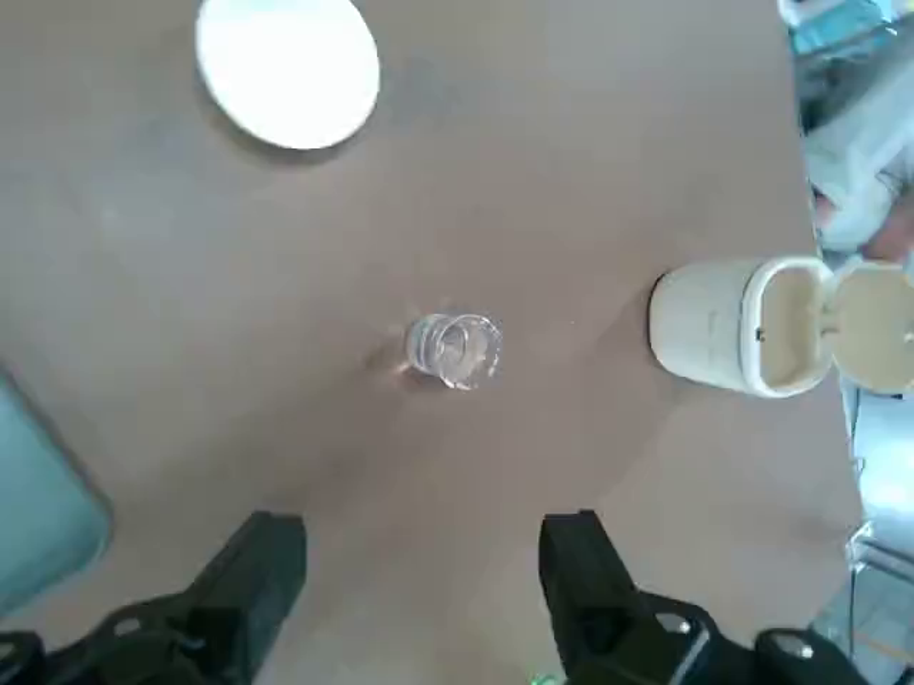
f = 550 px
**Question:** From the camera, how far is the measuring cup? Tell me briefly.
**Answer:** Its depth is about 50.2 centimetres.

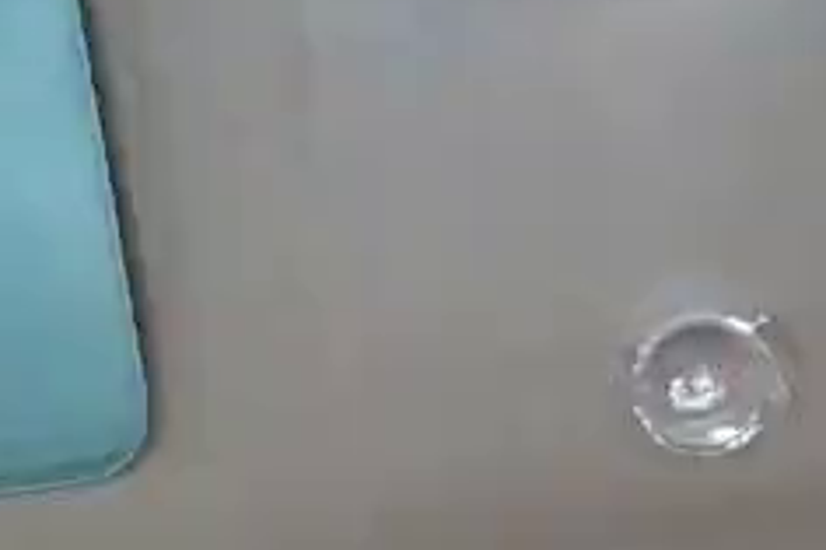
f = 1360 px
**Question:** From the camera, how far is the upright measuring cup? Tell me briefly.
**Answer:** Its depth is about 62.4 centimetres.

